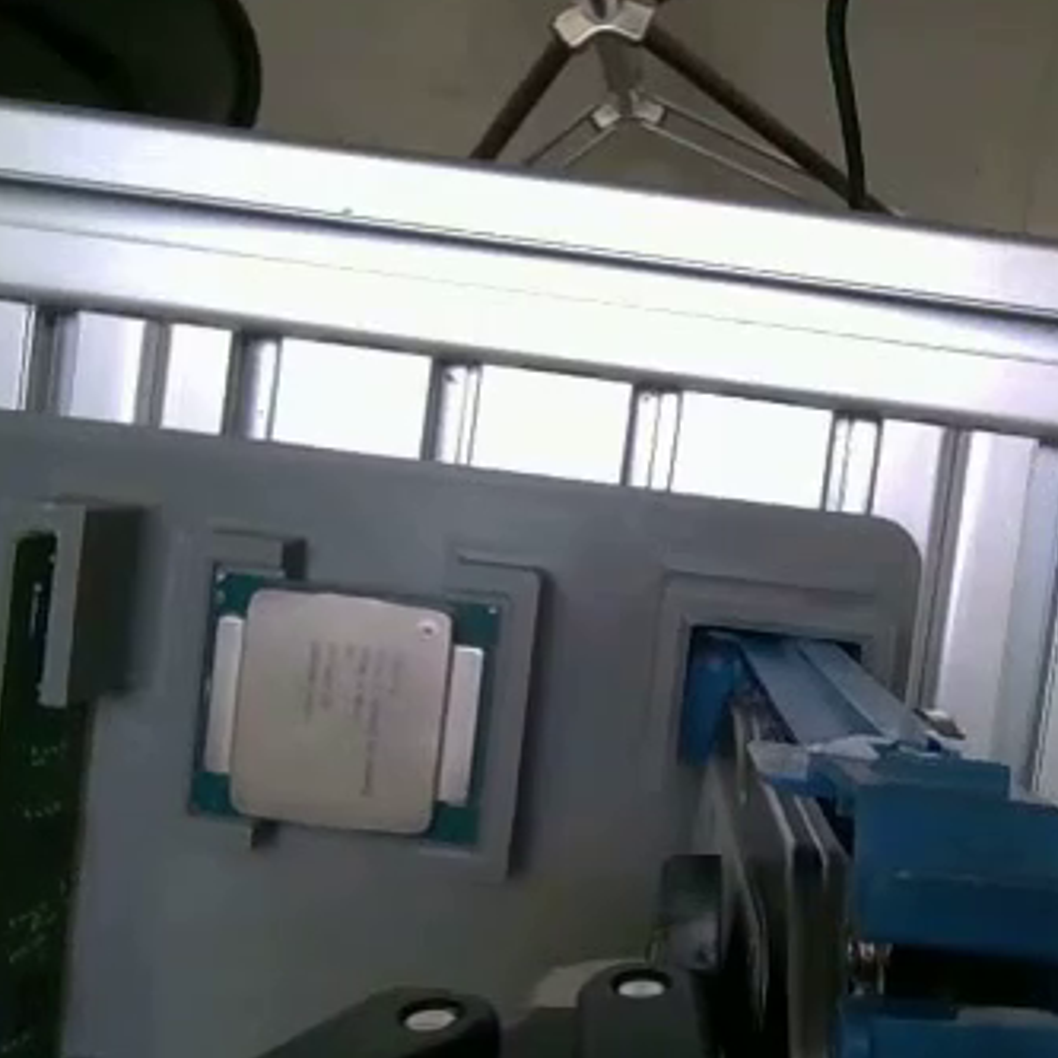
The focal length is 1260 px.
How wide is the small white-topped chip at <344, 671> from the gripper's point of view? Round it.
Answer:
Approximately 4 centimetres.
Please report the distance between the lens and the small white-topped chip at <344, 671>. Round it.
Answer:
Approximately 23 centimetres.
